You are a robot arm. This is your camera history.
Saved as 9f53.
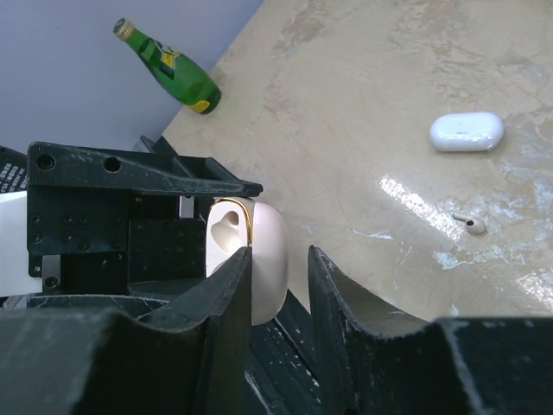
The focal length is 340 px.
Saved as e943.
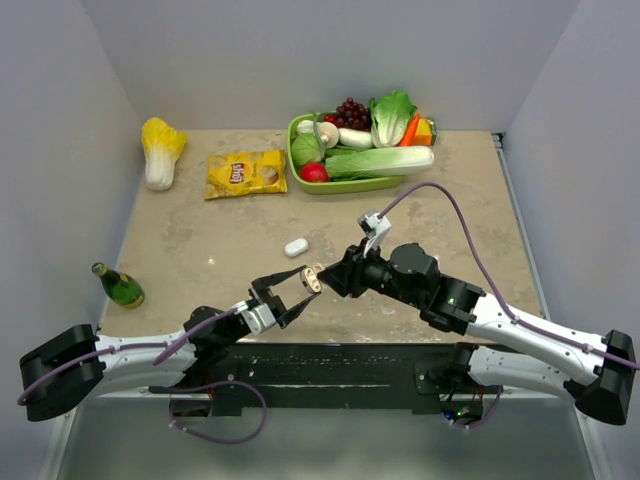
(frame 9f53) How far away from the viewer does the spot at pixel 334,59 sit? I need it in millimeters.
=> 491 mm
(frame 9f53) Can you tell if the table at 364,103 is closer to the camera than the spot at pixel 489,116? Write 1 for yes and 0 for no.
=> 0
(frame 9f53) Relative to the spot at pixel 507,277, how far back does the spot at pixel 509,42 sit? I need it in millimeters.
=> 67 mm
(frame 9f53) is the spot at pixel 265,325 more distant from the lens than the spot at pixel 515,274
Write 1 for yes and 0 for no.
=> 1
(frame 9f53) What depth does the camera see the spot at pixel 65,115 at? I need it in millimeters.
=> 595 mm
